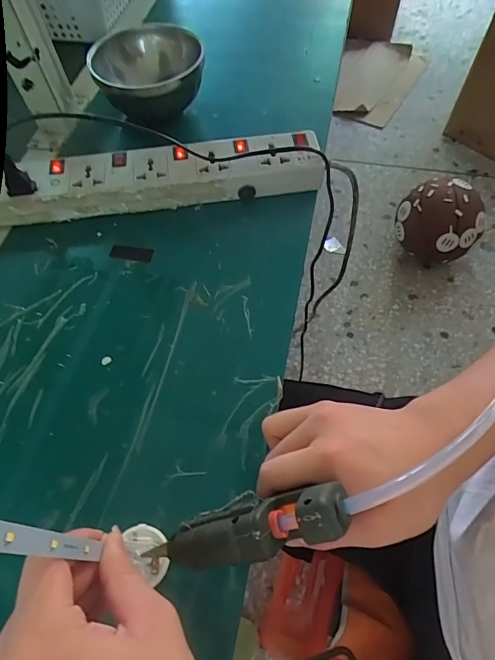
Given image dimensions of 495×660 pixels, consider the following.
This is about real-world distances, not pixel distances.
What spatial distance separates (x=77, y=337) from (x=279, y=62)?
46.7 cm

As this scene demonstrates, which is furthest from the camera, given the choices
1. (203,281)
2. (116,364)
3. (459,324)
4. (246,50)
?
(459,324)

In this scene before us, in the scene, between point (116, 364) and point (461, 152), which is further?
point (461, 152)

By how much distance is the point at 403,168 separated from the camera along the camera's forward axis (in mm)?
1589

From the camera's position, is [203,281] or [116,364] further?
[203,281]

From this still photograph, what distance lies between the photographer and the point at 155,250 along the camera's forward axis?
16.61 inches

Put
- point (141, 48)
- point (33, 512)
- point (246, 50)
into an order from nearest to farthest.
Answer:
1. point (33, 512)
2. point (141, 48)
3. point (246, 50)

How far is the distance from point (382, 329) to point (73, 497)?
105.1cm

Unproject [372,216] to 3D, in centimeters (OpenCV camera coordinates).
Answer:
(43.8, -39.7, 149.7)

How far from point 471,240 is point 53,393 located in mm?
1204

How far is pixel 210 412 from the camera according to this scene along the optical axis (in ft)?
1.11

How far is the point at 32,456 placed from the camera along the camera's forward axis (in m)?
0.32

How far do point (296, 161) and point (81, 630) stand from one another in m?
0.41

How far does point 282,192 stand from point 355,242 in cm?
101.4

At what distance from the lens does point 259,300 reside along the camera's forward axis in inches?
15.33

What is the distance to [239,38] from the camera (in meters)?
0.61

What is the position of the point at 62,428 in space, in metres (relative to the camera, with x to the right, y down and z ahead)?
(-0.145, 0.078, 0.335)

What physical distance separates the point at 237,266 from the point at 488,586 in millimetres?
307

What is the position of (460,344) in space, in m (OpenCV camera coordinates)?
(0.598, 0.041, 1.199)

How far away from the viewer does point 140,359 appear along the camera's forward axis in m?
0.36

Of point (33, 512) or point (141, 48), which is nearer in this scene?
point (33, 512)

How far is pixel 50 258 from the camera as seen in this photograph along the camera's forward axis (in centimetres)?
42.1

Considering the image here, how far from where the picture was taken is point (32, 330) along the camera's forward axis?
0.38 m
